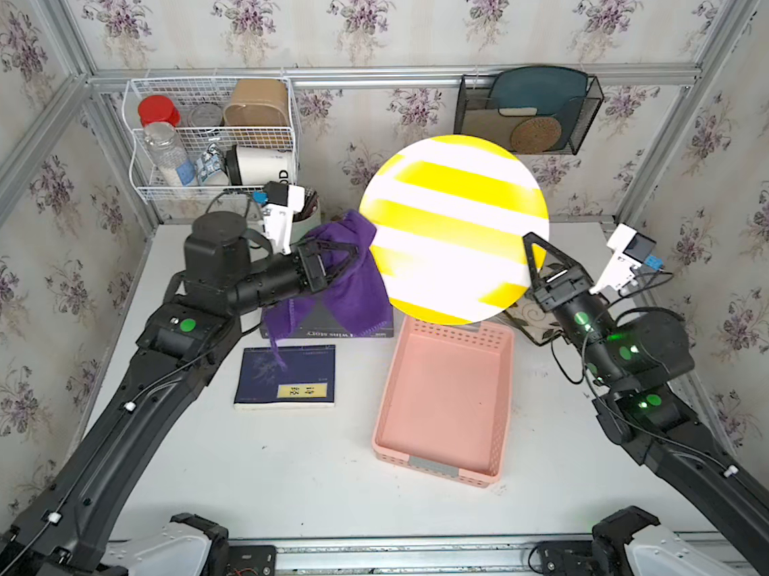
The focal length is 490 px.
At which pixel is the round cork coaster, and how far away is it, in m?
(533, 134), 0.988 m
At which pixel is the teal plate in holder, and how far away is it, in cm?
(551, 91), 96.6 cm
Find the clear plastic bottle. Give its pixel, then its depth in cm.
(165, 156), 93.3 cm
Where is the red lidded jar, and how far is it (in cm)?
(152, 109), 93.7 cm
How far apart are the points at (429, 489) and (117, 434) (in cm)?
55.1
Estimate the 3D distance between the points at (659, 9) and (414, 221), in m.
0.660
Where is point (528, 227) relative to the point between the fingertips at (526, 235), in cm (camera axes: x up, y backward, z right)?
1.0, 0.6, 0.1
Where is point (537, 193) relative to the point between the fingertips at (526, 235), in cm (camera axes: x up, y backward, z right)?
5.4, 0.9, 1.2
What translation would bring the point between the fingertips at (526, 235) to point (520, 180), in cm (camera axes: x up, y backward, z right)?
7.2, 0.1, -0.8
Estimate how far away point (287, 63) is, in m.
0.973
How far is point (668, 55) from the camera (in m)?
0.962
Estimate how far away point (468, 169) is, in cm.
65.9
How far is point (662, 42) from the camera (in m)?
0.944
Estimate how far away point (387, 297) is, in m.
0.665
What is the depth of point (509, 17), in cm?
91.5
